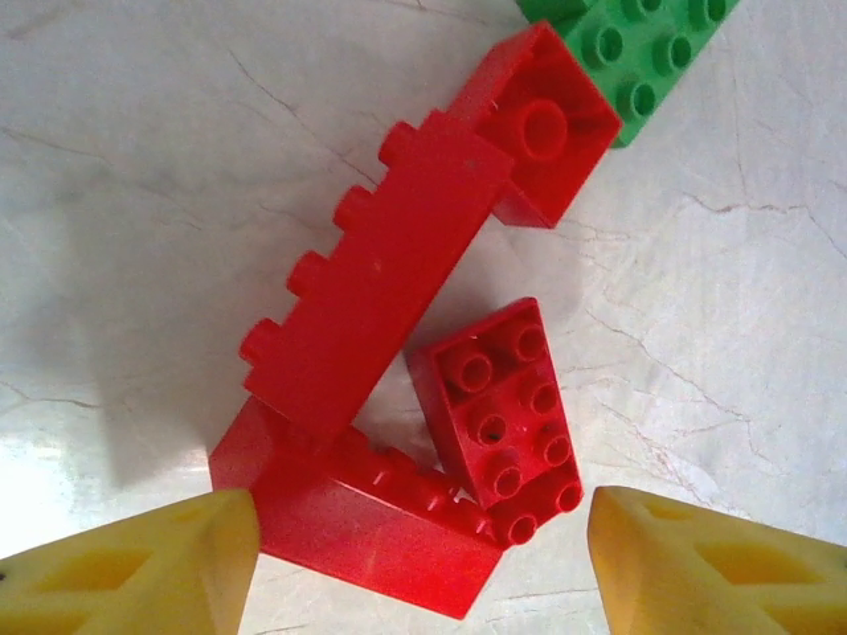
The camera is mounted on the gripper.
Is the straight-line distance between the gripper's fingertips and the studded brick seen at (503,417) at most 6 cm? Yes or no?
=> yes
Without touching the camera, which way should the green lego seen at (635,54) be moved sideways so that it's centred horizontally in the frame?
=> left
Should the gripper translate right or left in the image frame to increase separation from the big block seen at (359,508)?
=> right
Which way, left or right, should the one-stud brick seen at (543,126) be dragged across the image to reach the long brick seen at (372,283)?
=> left
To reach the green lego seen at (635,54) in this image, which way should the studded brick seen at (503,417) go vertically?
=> up
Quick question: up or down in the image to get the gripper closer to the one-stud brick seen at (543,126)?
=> up
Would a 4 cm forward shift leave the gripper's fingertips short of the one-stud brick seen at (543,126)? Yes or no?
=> yes
